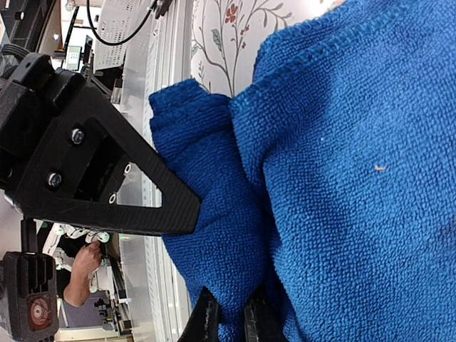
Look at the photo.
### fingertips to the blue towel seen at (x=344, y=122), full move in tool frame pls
3.3 centimetres right, 7.1 centimetres up, 0.3 centimetres forward

